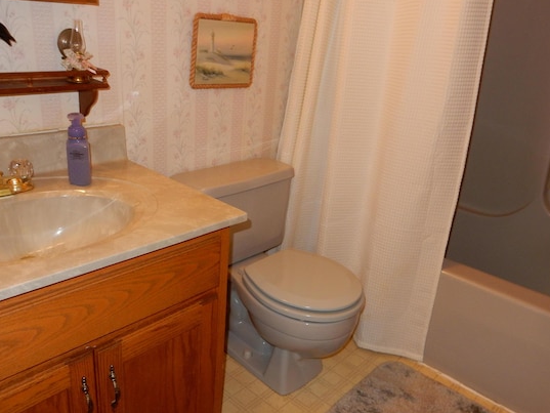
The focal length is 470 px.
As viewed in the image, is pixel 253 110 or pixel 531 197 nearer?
pixel 253 110

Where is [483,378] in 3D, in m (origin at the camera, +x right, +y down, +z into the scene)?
(0.79, 0.65, 1.79)

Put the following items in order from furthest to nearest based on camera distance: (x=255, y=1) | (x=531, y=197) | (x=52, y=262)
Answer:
(x=531, y=197)
(x=255, y=1)
(x=52, y=262)

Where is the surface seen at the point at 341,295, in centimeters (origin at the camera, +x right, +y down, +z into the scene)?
(22, 30, 156)

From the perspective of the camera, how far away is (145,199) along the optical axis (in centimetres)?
123

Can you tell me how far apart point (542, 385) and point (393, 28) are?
1.35 m

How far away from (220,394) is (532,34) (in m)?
2.02

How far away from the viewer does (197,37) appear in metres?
1.56

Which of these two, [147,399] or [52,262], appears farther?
[147,399]

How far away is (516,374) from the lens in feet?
5.56

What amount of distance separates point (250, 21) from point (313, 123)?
0.47 metres

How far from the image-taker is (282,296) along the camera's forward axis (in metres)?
1.53

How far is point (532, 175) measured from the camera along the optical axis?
7.30 feet

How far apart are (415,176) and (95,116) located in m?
1.09

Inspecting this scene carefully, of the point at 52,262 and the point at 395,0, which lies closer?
the point at 52,262

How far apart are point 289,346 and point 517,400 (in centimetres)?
87

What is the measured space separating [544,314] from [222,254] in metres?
1.13

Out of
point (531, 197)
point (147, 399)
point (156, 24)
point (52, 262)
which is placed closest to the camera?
point (52, 262)

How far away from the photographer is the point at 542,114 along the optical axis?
2.16 m

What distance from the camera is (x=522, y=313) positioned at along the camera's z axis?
1640 millimetres

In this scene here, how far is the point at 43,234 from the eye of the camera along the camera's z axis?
3.94 feet

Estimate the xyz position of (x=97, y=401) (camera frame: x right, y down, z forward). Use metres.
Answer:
(-0.41, 0.45, 1.05)

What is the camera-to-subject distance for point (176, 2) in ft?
4.86
